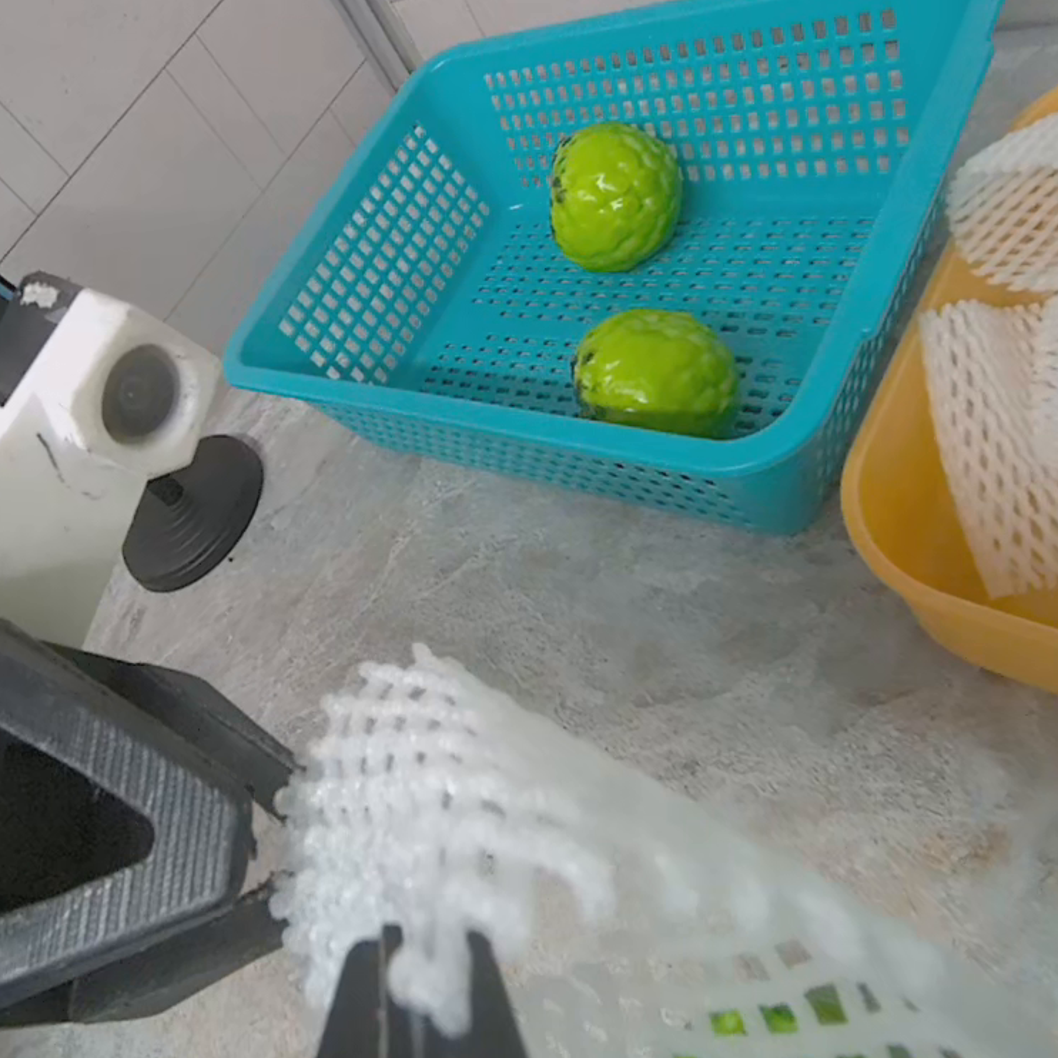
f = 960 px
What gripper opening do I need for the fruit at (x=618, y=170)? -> 7.0 cm
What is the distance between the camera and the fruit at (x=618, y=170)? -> 52.3 cm
